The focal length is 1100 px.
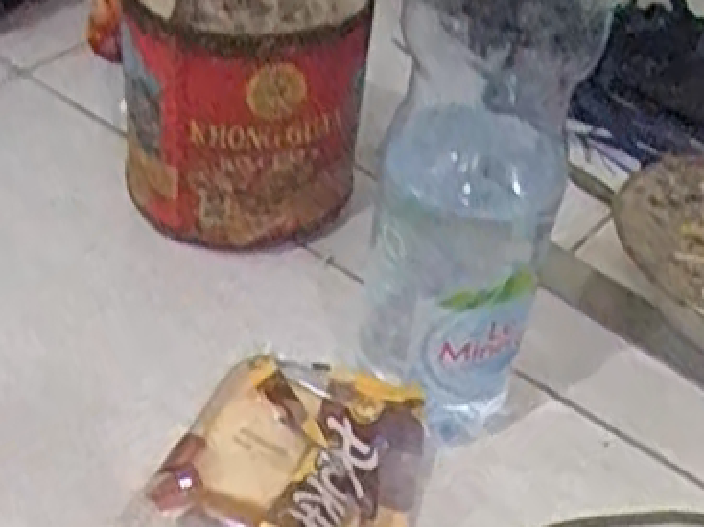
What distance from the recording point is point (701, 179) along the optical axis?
2.411 ft

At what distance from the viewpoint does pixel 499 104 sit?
511 mm

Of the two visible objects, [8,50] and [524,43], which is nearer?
[524,43]

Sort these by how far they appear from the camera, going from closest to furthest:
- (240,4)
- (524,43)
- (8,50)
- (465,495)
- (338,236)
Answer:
1. (524,43)
2. (465,495)
3. (240,4)
4. (338,236)
5. (8,50)

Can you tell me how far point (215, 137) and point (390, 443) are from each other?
0.205 m

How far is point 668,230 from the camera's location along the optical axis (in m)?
0.679

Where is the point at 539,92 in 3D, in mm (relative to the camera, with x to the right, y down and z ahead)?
(84, -77, 498)

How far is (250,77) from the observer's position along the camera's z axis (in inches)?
23.65

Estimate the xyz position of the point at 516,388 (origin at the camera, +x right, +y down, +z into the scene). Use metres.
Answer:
(0.091, 0.069, 0.615)

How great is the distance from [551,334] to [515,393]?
2.72 inches

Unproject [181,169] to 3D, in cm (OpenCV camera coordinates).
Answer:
(-10.2, -5.6, 65.2)

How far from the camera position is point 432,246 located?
554mm

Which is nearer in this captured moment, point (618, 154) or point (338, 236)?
point (338, 236)

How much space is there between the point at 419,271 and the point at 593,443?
0.477 feet

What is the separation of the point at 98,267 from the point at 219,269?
76 mm

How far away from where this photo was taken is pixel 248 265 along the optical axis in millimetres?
691

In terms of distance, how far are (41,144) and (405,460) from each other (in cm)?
39.5

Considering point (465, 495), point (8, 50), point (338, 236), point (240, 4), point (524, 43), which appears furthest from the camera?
point (8, 50)

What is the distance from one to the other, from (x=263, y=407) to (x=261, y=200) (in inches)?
6.22

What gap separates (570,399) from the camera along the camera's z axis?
629 mm

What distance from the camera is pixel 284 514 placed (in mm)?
508

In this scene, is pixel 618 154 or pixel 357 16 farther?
pixel 618 154

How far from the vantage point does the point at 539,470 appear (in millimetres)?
585
